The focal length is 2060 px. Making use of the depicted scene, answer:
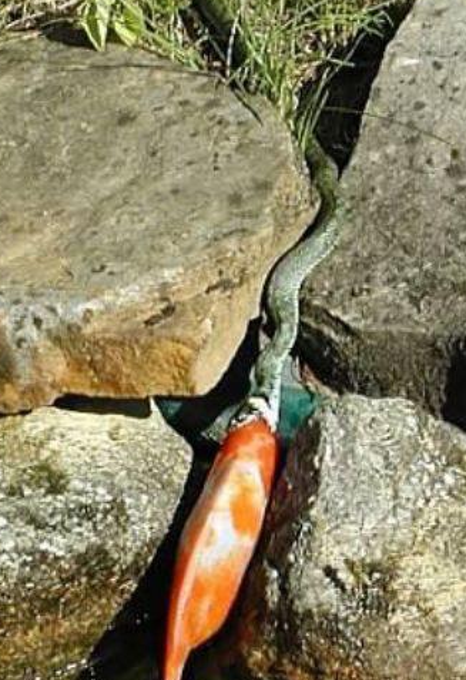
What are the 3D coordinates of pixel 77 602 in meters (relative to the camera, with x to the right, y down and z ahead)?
(-0.31, 0.52, 4.10)

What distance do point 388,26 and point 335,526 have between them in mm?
1715

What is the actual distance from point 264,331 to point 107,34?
1.00 meters

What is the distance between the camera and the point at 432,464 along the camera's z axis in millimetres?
4080

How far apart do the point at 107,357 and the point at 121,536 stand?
0.37m

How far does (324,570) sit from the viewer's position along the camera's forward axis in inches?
154

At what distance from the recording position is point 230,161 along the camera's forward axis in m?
4.56

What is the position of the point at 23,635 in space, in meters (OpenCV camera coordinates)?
(-0.42, 0.59, 4.07)

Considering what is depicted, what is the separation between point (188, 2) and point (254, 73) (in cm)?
39

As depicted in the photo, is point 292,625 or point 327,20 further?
point 327,20

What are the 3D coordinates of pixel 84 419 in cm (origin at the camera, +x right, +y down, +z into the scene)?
(-31, 17, 436)

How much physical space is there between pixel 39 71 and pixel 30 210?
63 cm

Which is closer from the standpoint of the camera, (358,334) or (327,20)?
(358,334)

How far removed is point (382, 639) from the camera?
3.86 meters

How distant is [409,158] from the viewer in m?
4.66

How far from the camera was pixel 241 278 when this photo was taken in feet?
14.0

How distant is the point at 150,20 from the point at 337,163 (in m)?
0.64

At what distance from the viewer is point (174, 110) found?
476cm

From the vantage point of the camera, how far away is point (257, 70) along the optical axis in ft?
16.2

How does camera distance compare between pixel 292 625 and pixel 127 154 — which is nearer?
pixel 292 625

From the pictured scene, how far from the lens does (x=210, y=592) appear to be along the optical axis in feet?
13.2
